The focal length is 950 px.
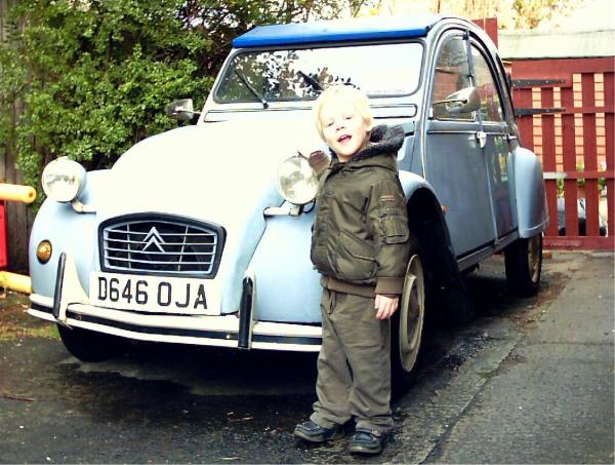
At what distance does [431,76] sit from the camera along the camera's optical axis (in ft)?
18.5

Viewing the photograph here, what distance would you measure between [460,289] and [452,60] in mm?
1710

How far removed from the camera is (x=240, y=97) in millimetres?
5977

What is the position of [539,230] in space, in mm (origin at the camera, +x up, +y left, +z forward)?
(15, -1736, 7102)

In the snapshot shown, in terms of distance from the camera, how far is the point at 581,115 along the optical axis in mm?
9805

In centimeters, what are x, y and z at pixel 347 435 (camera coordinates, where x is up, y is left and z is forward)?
(-87, -17, 407)

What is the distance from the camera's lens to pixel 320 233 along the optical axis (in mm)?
3891

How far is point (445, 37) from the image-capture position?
19.6 ft

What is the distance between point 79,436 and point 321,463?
109cm

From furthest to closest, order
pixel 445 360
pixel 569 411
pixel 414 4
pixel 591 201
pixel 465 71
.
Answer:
1. pixel 414 4
2. pixel 591 201
3. pixel 465 71
4. pixel 445 360
5. pixel 569 411

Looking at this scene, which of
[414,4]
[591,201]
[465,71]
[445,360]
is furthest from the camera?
[414,4]

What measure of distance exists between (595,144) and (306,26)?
4665 mm

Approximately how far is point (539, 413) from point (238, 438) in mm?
1388

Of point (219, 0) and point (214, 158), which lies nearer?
point (214, 158)

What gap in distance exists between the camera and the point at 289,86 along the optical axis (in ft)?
19.1

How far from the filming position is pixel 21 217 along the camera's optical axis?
7.85 meters

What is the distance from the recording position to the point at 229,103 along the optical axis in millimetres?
5984

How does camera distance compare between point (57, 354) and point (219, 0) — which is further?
point (219, 0)

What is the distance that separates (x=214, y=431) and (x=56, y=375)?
1334mm

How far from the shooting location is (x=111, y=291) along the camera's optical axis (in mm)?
4410

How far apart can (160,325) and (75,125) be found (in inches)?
133

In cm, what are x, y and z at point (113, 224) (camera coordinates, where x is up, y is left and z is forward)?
(4, 92, 452)

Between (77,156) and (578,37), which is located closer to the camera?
(77,156)
